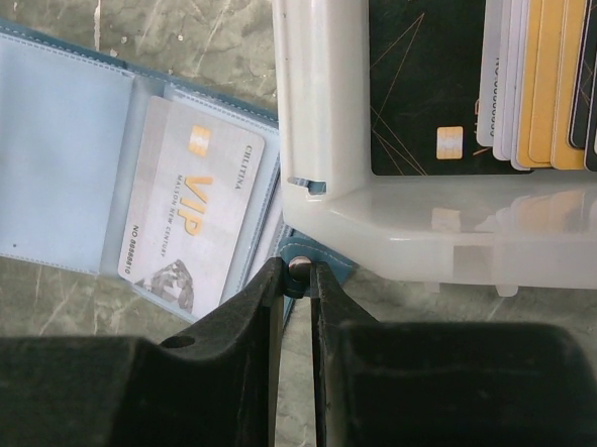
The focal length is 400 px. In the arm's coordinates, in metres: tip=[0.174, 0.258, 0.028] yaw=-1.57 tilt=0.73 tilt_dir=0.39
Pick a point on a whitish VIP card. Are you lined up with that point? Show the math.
Whitish VIP card: pixel (198, 163)
Going straight down, the gripper lands at: (306, 266)
Gap right in the image ~ -0.046 m
Gap up in the image ~ 0.037 m
Image right, in the arm's axes = (cos(yaw), sin(yaw)) = (cos(-1.57), sin(-1.57)) = (0.001, -1.000)
Image up, in the arm's axes = (-sin(yaw), cos(yaw)) = (1.000, 0.001)
Move = gap right * image right + gap up * image up = -0.046 * (0.001, -1.000) + 0.037 * (1.000, 0.001) = (0.037, 0.046) m
New position = tip + move = (0.174, 0.258) + (0.037, 0.046) = (0.211, 0.304) m
Length of the move = sqrt(0.037**2 + 0.046**2) = 0.059 m
Lined up (within 0.02 m)? 0.059 >= 0.02, so no
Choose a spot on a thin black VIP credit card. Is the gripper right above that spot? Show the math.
Thin black VIP credit card: pixel (426, 24)
Going straight down, the gripper lands at: (306, 266)
Gap right in the image ~ 0.038 m
Gap up in the image ~ 0.085 m
Image right, in the arm's axes = (cos(yaw), sin(yaw)) = (cos(-1.57), sin(-1.57)) = (0.001, -1.000)
Image up, in the arm's axes = (-sin(yaw), cos(yaw)) = (1.000, 0.001)
Move = gap right * image right + gap up * image up = 0.038 * (0.001, -1.000) + 0.085 * (1.000, 0.001) = (0.085, -0.038) m
New position = tip + move = (0.174, 0.258) + (0.085, -0.038) = (0.259, 0.220) m
Length of the move = sqrt(0.085**2 + (-0.038)**2) = 0.093 m
Lined up (within 0.02 m)? 0.093 >= 0.02, so no
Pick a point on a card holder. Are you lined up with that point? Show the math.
Card holder: pixel (66, 105)
Going straight down, the gripper lands at: (306, 266)
Gap right in the image ~ -0.099 m
Gap up in the image ~ 0.060 m
Image right, in the arm's axes = (cos(yaw), sin(yaw)) = (cos(-1.57), sin(-1.57)) = (0.001, -1.000)
Image up, in the arm's axes = (-sin(yaw), cos(yaw)) = (1.000, 0.001)
Move = gap right * image right + gap up * image up = -0.099 * (0.001, -1.000) + 0.060 * (1.000, 0.001) = (0.060, 0.099) m
New position = tip + move = (0.174, 0.258) + (0.060, 0.099) = (0.234, 0.357) m
Length of the move = sqrt(0.060**2 + 0.099**2) = 0.116 m
Lined up (within 0.02 m)? 0.116 >= 0.02, so no
